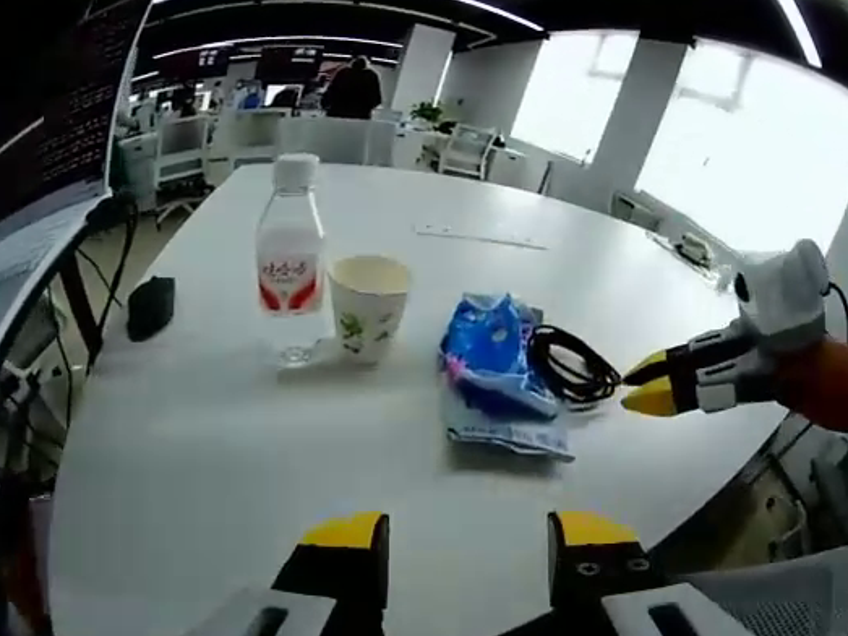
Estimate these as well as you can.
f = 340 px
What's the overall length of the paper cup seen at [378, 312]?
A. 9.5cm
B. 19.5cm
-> A. 9.5cm
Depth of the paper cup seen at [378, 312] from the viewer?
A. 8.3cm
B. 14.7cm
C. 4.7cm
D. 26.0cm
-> D. 26.0cm
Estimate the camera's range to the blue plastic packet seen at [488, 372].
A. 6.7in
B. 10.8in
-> B. 10.8in
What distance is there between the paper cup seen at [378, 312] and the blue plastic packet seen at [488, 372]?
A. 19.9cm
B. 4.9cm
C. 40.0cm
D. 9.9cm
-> D. 9.9cm
